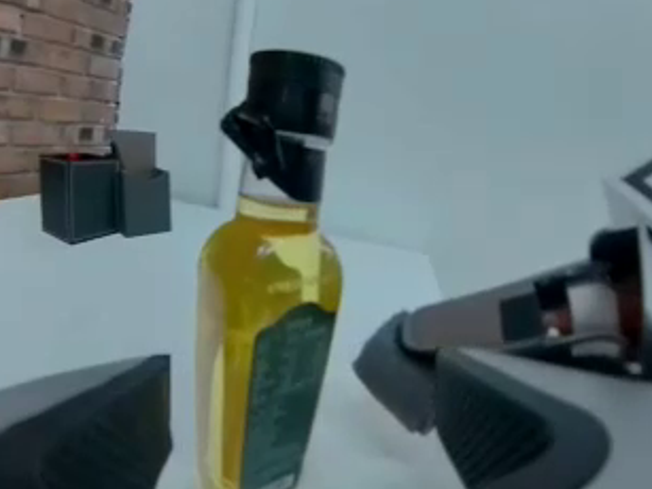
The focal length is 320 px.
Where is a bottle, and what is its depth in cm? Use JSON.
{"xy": [268, 317], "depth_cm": 9.6}
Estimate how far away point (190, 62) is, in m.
0.686
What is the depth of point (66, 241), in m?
0.386
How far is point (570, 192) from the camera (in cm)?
46.1
